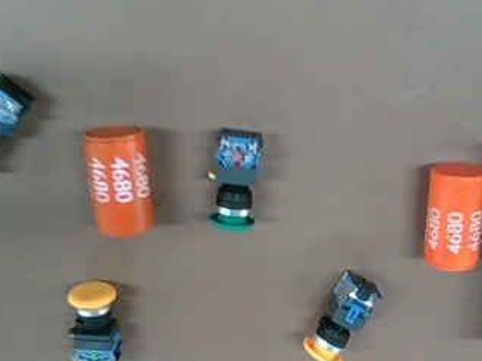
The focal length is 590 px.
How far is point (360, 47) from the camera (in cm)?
45.0
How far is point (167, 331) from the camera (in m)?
0.539
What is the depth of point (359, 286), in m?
0.496
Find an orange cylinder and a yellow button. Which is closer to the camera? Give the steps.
Orange cylinder: at (116, 154), depth: about 43.6 cm
Yellow button: at (94, 294), depth: about 50.1 cm
Comparison: 43.6 < 50.1
Answer: orange cylinder
